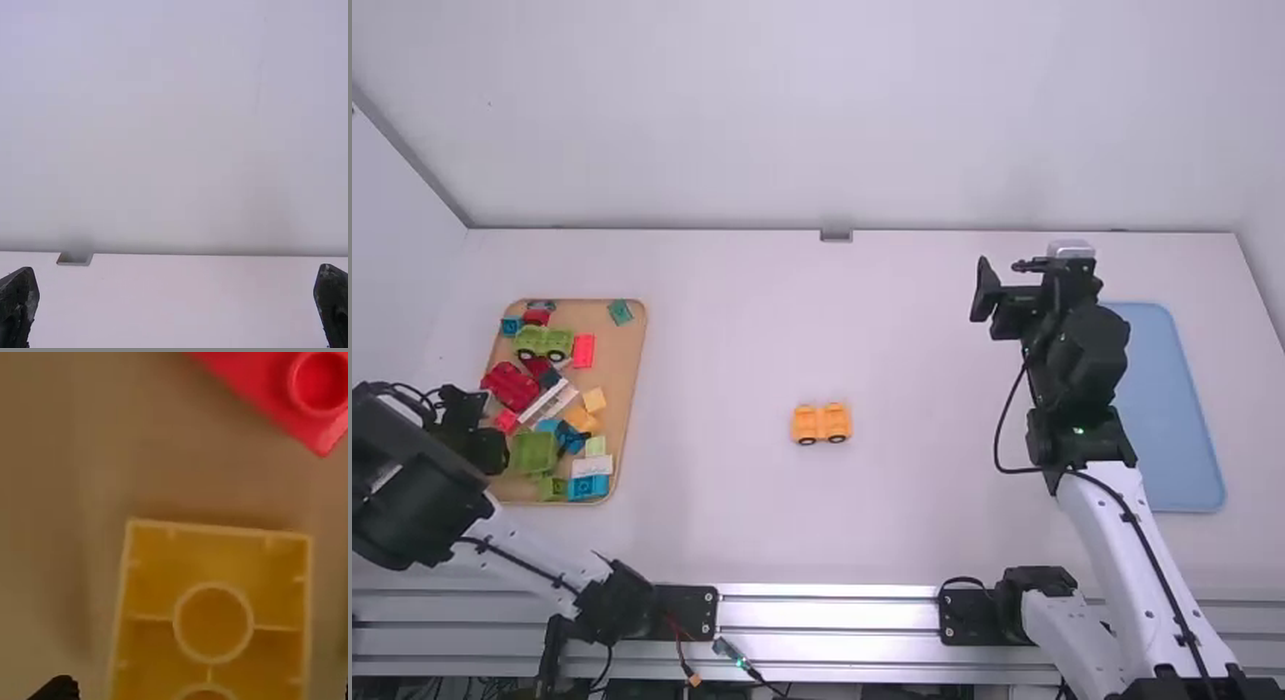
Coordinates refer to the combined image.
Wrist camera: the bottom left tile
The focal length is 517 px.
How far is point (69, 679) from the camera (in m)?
0.089
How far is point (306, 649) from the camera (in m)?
0.087
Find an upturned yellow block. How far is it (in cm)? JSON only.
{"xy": [213, 688], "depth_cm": 8.5}
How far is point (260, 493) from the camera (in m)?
0.097
